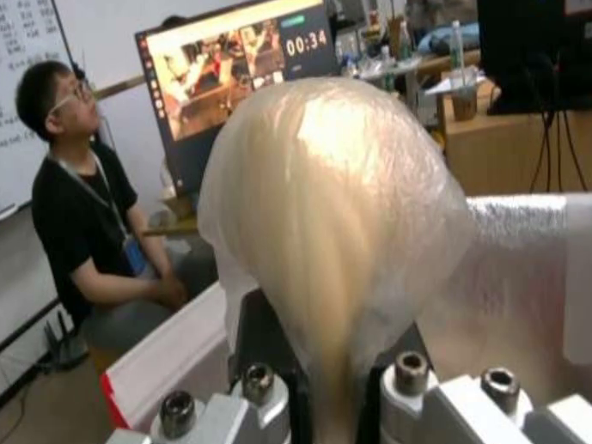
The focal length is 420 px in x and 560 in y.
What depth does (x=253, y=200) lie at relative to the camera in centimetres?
11.5

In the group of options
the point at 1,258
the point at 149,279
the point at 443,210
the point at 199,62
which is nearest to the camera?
the point at 443,210

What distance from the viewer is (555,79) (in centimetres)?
129.2

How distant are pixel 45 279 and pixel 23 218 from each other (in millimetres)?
306

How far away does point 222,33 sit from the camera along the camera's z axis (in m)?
1.24

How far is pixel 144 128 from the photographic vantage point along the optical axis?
2883mm

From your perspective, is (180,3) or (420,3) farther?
(180,3)

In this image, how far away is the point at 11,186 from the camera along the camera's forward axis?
2.09 meters

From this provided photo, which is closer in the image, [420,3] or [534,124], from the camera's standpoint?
[534,124]

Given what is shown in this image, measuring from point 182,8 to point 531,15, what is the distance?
2.67 meters

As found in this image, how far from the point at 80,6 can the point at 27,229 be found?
41.60 inches

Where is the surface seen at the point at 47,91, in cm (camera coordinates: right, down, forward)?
(-84.5, -33.3, 139.2)

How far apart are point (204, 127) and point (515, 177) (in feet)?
3.31

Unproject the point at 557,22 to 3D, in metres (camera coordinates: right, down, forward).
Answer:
(0.768, -0.439, 1.268)

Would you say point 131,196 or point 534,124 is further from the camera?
point 131,196

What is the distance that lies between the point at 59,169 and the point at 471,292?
5.056ft

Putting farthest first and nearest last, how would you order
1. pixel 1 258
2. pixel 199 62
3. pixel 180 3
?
pixel 180 3
pixel 1 258
pixel 199 62

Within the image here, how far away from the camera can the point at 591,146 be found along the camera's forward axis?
131.6 cm

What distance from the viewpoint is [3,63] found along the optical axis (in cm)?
205.9

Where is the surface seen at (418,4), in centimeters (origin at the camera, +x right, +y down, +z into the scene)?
(72.5, -96.3, 253.6)

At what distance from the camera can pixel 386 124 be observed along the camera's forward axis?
120 millimetres

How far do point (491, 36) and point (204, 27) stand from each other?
2.965 feet

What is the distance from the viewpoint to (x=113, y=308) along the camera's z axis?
1539mm
